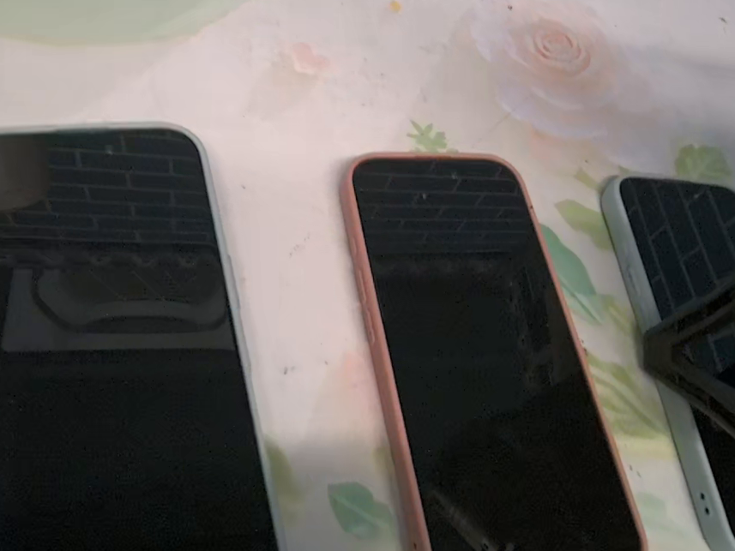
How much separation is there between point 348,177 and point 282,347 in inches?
2.51

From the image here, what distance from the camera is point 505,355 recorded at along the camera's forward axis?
19.0 cm

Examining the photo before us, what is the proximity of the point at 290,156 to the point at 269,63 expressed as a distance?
0.042 m

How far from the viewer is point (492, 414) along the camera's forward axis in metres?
0.180

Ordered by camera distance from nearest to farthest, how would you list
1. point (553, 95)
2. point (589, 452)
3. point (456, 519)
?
point (456, 519), point (589, 452), point (553, 95)

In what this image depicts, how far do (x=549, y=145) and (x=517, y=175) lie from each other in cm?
4.1

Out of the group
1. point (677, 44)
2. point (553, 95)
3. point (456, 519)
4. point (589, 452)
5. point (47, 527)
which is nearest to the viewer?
point (47, 527)

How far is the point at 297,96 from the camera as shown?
226 mm

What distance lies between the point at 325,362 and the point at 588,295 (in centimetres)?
11.1

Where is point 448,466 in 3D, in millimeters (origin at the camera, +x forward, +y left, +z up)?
(169, -24, -53)

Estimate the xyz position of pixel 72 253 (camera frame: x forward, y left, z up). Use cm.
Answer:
(16.5, 8.5, 0.6)

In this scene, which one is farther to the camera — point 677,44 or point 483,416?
point 677,44

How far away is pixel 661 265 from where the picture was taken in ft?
0.758

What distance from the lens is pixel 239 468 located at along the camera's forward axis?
15.5 centimetres

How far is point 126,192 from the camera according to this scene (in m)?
0.180

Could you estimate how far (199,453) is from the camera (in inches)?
6.02

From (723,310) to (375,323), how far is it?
4.35 inches

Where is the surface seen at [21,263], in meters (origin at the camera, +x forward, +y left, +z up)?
(0.160, 0.096, 0.003)

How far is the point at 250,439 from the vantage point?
15.9cm

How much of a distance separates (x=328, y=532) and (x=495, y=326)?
0.082 m

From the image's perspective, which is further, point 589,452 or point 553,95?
point 553,95

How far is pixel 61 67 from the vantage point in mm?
200

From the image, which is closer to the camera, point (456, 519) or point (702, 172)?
point (456, 519)
